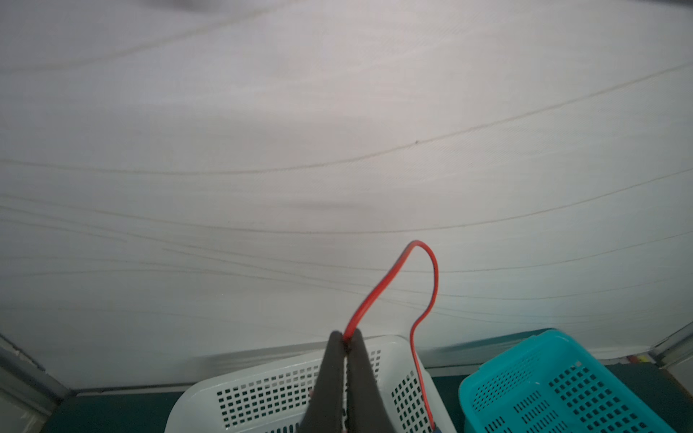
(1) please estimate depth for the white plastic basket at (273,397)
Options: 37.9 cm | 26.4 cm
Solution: 37.9 cm
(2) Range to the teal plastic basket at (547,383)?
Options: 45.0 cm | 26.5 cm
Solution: 45.0 cm
